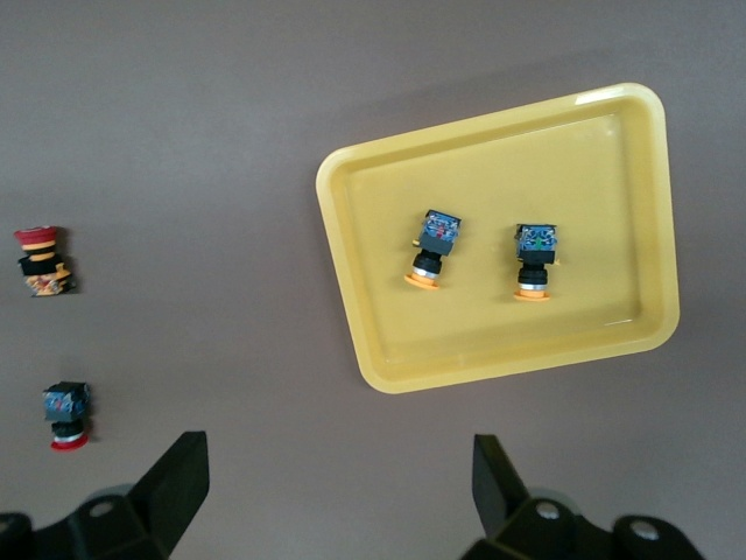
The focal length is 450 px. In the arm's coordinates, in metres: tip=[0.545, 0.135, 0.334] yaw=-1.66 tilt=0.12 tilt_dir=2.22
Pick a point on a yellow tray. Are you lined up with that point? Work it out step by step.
Yellow tray: at (574, 162)
Spot straight below the gripper: (391, 275)
Gap right in the image ≈ 0.185 m
Gap up in the image ≈ 0.116 m
Image right, in the arm's axes = (cos(yaw), sin(yaw)) = (cos(-1.66), sin(-1.66)) = (-0.089, -0.996)
Image up, in the arm's axes = (-sin(yaw), cos(yaw)) = (0.996, -0.089)
Move = gap right × image right + gap up × image up = 0.185 × (-0.089, -0.996) + 0.116 × (0.996, -0.089) = (0.099, -0.195) m
New position = tip + move = (0.545, 0.135) + (0.099, -0.195) = (0.644, -0.060) m
Distance to move = √(0.099² + (-0.195)²) = 0.219 m
Lined up (within 0.02 m)? 0.219 ≥ 0.02, so no
